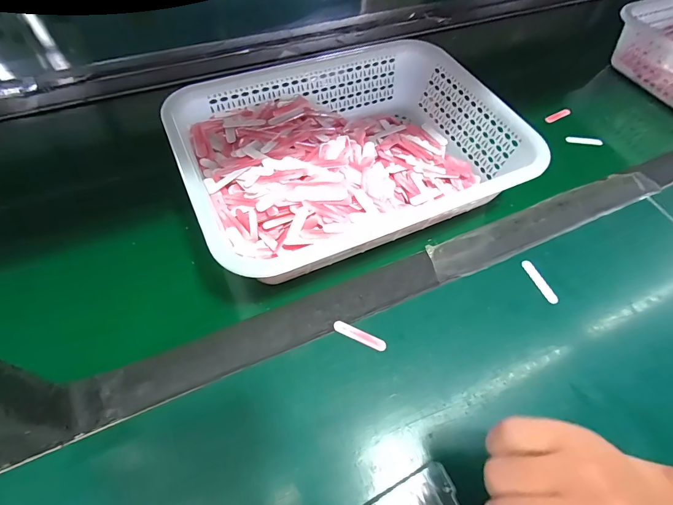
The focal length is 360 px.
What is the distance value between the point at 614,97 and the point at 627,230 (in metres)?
0.34

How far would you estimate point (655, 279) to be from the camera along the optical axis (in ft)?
1.30

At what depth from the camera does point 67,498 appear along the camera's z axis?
0.27 meters

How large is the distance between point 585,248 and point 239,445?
40.8cm

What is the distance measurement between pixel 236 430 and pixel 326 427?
0.07 m

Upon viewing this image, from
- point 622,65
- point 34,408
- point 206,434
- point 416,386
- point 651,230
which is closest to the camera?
point 34,408

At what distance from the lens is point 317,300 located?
357 millimetres

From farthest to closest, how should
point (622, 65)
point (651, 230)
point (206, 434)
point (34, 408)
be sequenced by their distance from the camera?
1. point (622, 65)
2. point (651, 230)
3. point (206, 434)
4. point (34, 408)

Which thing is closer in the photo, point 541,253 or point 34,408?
point 34,408

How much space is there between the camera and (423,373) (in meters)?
0.32

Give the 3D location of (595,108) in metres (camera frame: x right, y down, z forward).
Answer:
(0.462, -0.257, 0.646)

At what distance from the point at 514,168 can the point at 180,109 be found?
15.02 inches

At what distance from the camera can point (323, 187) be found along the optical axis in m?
0.35

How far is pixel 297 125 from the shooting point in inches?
16.01

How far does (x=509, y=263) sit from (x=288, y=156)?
10.26 inches

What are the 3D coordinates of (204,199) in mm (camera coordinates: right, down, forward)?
(-118, -47, 322)

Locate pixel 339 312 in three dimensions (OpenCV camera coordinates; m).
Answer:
(0.003, 0.058, 0.348)

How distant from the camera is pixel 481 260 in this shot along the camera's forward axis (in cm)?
39.2

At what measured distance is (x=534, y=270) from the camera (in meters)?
0.39

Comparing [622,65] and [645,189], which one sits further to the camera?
[622,65]

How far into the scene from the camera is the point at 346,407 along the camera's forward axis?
307 millimetres

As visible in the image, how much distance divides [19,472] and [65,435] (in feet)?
0.13
